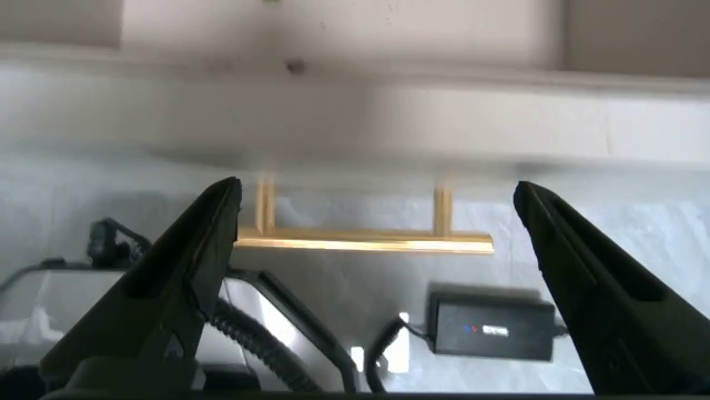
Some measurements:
- Depth to the spot at pixel (148, 29), please. (Unit: inches) Return JSON.
- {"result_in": 10.3}
- For this image, determine the depth of the spot at pixel (162, 38). (Unit: inches) Return JSON.
- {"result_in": 10.3}
- does the spot at pixel (162, 28) sit further than 6 inches away from the lens
Return JSON.
- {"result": true}
